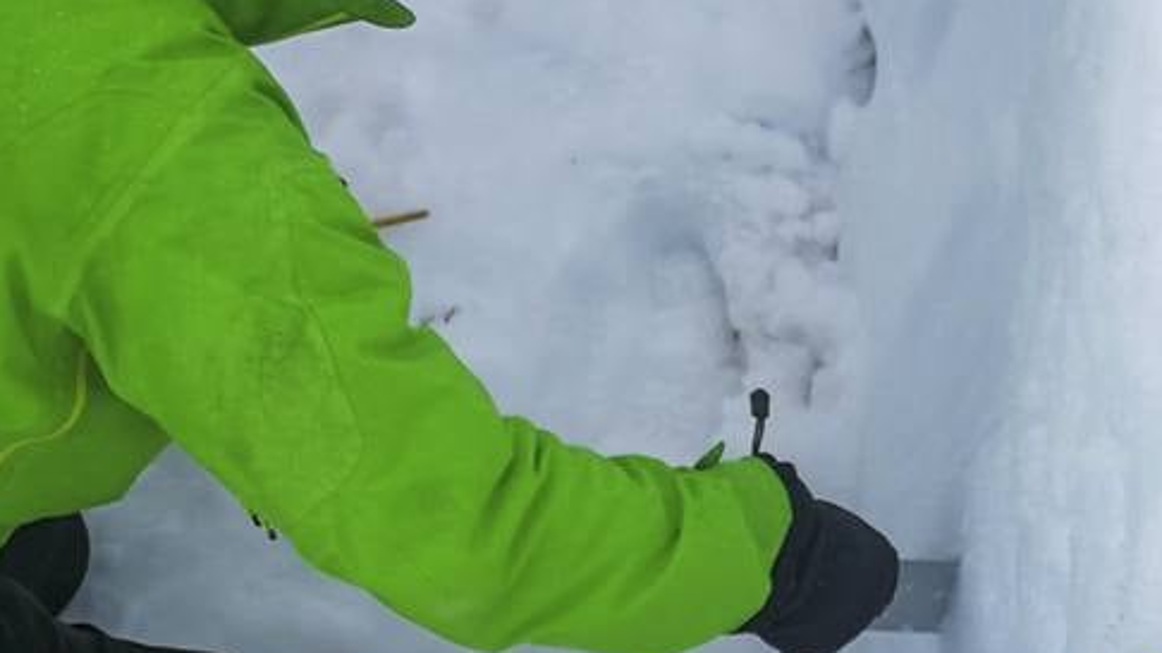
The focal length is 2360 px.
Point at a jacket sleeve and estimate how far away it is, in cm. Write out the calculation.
Location: (393, 412)
Opposite edges: (106, 211), (713, 637)
Size in the image = sqrt((713 - 106)^2 + (637 - 211)^2) = 742 px
True size: about 43.6 cm
Depth = focal length * true size / size in the image = 2360 * 43.6 / 742 = 138.7 cm
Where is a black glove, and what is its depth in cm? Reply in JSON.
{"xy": [823, 577], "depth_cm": 171.7}
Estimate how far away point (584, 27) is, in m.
2.575
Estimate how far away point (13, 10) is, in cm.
137.6
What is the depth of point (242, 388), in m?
1.357
